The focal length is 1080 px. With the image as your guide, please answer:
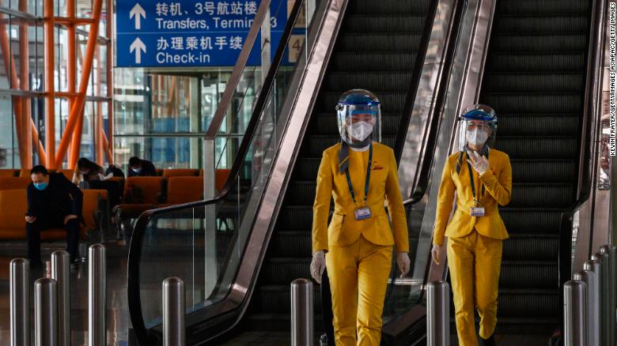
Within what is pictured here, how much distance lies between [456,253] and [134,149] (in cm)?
2034

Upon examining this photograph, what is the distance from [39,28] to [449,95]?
18240 mm

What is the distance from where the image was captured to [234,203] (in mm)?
9062

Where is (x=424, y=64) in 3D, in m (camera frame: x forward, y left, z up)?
(10.08, -1.08, 1.02)

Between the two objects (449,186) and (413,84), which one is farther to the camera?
(413,84)

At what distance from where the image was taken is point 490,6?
1220cm

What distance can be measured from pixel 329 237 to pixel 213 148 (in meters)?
2.83

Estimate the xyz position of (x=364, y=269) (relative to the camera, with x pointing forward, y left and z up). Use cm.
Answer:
(616, -32, -55)

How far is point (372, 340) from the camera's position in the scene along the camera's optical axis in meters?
6.14

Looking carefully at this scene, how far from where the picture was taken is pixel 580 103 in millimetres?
11047

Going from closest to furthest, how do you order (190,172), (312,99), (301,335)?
1. (301,335)
2. (312,99)
3. (190,172)

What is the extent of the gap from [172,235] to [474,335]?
2319mm

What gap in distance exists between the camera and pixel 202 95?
26.8 m

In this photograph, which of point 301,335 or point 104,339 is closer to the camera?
point 301,335

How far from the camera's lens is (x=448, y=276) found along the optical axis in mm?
8938

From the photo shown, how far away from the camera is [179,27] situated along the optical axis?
18344 mm

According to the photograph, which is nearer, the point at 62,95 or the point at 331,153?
the point at 331,153

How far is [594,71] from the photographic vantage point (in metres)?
10.3

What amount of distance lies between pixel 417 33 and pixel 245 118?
3.14m

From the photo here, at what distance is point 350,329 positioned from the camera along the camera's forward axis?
629 centimetres

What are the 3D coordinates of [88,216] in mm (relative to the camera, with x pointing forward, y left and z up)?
(15156, 3095, -617)

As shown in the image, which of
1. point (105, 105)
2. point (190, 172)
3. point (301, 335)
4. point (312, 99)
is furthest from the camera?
point (105, 105)

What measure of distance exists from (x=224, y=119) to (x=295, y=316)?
5171 millimetres
